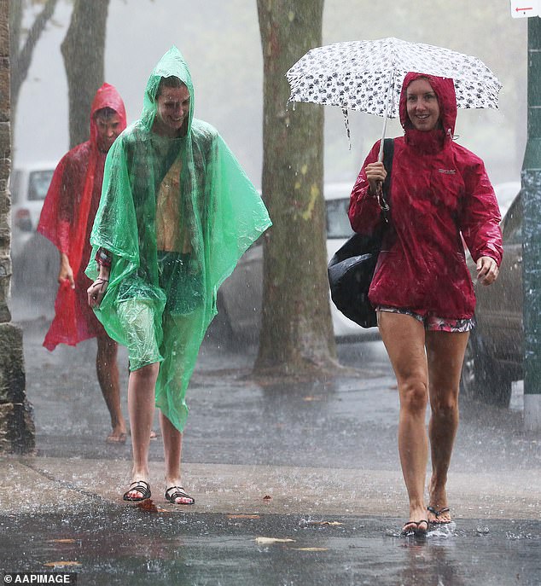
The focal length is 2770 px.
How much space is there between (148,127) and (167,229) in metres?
0.48

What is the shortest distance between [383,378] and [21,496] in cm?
1311

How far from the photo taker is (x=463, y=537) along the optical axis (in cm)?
1085

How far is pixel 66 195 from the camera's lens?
673 inches

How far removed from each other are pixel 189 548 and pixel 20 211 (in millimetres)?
33073

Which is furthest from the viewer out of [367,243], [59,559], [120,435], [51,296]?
[51,296]

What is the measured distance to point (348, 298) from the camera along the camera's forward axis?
1165 cm

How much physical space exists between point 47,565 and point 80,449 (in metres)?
7.17

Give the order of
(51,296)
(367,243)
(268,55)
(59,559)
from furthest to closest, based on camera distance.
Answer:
1. (51,296)
2. (268,55)
3. (367,243)
4. (59,559)

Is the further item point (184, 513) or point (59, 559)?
point (184, 513)

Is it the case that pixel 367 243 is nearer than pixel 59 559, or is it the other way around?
pixel 59 559

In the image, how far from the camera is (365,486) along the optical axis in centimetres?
1362

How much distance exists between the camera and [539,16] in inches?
712

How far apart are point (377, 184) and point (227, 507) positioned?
178 centimetres

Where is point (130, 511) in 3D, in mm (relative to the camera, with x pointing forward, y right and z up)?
(11680, -592, -921)

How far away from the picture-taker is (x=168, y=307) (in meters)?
12.7

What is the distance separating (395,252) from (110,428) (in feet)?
26.0

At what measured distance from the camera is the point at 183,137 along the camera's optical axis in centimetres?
1245

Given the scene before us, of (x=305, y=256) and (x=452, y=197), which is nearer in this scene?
(x=452, y=197)

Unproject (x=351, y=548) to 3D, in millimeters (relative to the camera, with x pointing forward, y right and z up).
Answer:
(10281, 299, -950)

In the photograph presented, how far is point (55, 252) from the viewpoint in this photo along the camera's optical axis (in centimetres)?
4387

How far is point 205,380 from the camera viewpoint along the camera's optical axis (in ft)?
85.3

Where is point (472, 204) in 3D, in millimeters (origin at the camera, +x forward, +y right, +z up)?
(11242, 819, 360)
